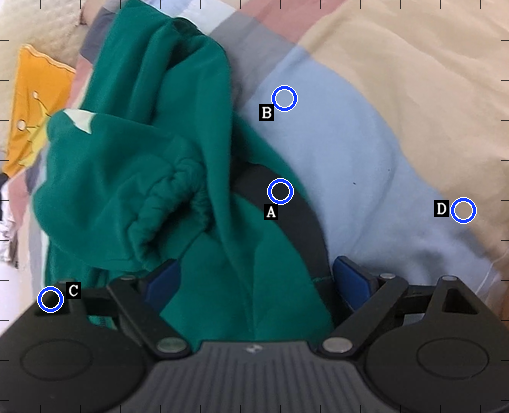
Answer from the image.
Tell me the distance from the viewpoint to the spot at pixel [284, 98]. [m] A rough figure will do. 0.23 meters.
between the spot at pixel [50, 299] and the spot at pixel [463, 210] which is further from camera The spot at pixel [463, 210].
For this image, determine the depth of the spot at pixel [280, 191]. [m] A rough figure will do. 0.19 meters.
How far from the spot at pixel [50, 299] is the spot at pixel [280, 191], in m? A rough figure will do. 0.15 meters.
